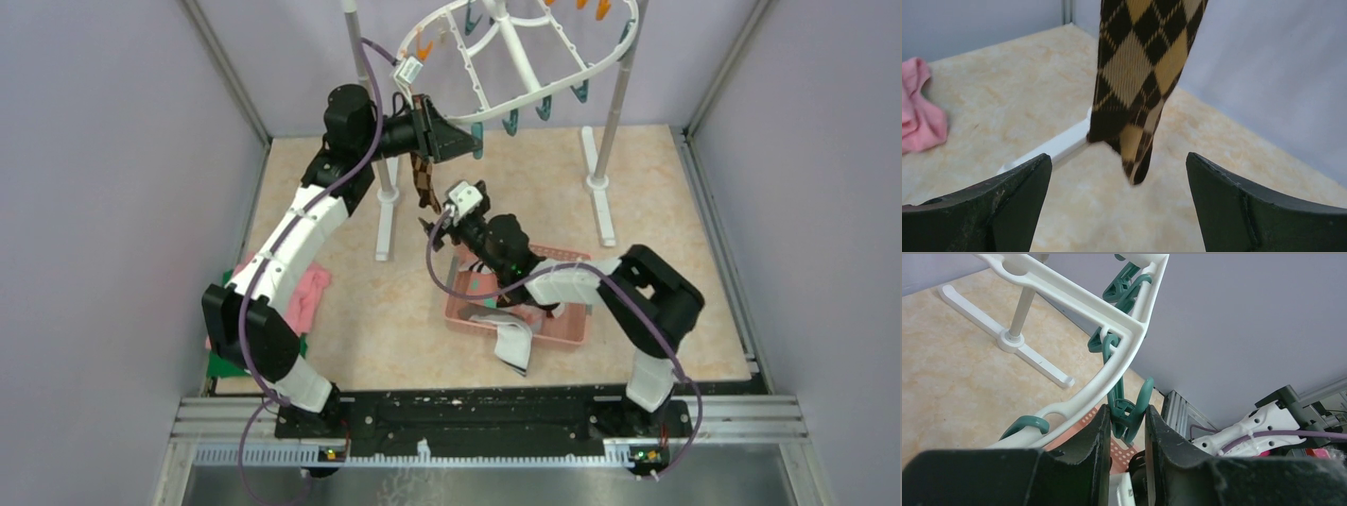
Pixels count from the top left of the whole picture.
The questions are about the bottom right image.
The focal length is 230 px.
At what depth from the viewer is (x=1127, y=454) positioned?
1.815ft

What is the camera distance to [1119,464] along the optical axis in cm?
57.2

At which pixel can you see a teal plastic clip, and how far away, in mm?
(1135, 409), 133 mm

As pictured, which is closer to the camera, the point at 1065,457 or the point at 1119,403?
the point at 1065,457

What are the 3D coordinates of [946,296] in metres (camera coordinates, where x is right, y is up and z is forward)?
(-0.417, 0.194, 0.515)

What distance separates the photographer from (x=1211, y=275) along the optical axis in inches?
24.64

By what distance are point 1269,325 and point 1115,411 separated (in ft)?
2.292

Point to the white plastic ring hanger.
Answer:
[1112,376]

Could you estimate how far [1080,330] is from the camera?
30.18 inches

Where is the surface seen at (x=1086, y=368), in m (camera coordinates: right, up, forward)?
(-0.125, 0.033, 0.692)

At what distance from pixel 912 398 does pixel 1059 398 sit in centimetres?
27.4

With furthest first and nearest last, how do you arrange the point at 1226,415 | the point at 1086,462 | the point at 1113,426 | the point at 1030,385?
the point at 1226,415, the point at 1030,385, the point at 1113,426, the point at 1086,462

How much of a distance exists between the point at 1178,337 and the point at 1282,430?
500 mm

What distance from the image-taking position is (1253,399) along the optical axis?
82.8 cm

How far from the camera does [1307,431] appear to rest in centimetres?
31.4

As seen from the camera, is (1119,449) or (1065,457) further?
(1119,449)

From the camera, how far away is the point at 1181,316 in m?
0.724

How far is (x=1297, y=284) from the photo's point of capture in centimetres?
57.9

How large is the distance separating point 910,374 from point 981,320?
18.8cm
